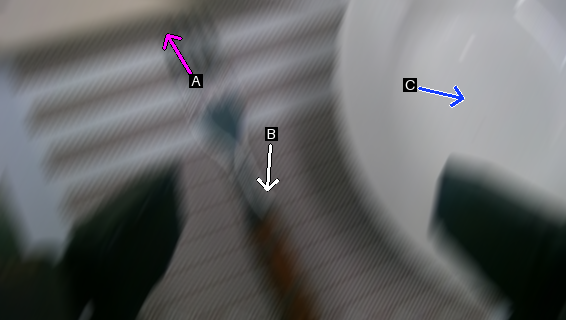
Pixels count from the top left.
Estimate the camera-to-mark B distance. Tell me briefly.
It's roughly 0.159 metres from the lens.
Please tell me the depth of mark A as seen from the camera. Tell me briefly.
Looks like 0.151 metres.
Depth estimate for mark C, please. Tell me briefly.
Looks like 0.170 metres.
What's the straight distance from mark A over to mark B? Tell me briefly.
It comes to 0.097 metres.
